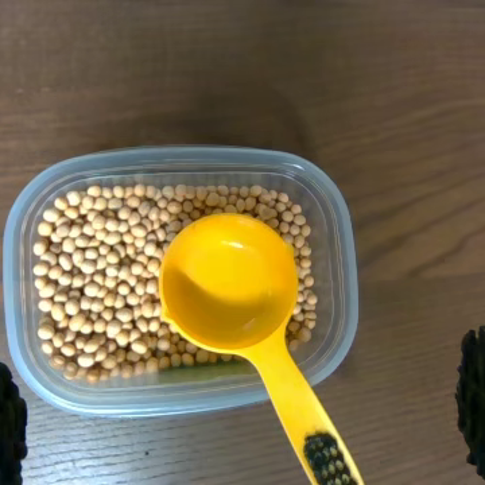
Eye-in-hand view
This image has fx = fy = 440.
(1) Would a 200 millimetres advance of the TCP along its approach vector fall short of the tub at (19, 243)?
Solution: No.
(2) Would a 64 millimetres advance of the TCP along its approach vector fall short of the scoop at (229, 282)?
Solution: Yes.
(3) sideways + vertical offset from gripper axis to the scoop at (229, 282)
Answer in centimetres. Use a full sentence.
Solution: To line the gripper up with the scoop at (229, 282) in its own frame, it should move 0.2 centimetres to the right and 3.5 centimetres down.
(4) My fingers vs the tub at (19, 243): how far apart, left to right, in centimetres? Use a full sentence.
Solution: Compared with the fingertips, the tub at (19, 243) sits off to the side by 9.1 centimetres to the left.
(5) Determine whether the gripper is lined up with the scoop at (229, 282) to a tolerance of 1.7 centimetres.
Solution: No.
